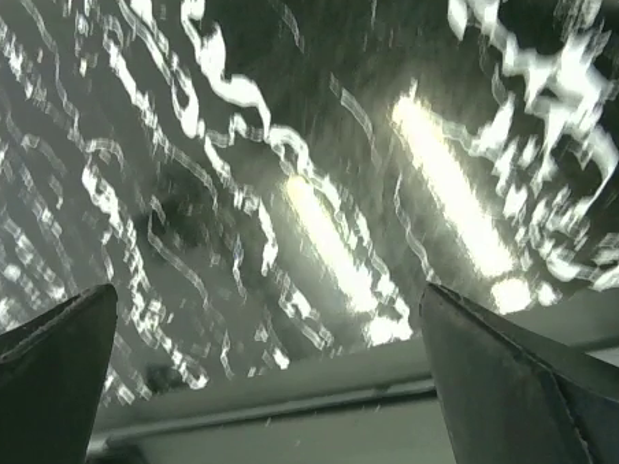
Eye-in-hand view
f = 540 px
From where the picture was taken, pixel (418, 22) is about 10 in away.
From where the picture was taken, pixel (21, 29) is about 15 in away.
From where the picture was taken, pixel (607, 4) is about 8 in away.
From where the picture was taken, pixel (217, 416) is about 18 in away.
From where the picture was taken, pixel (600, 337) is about 10 in away.
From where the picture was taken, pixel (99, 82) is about 14 in away.
